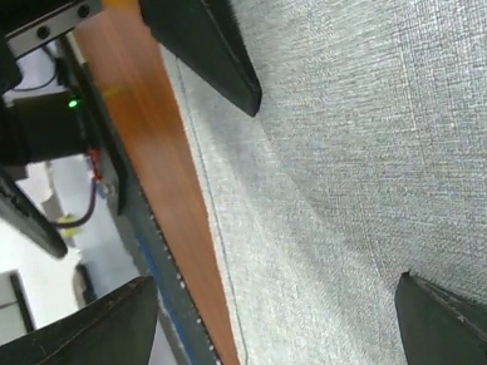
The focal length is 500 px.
So if I just push forward from here, do I pass within 3 cm of the cloth at (462, 127)?
(a) No
(b) Yes
=> (a) No
How far away does the cloth at (462, 127) sit from the point where this was shot?
(a) 18 cm
(b) 5 cm
(c) 12 cm
(d) 8 cm
=> (c) 12 cm
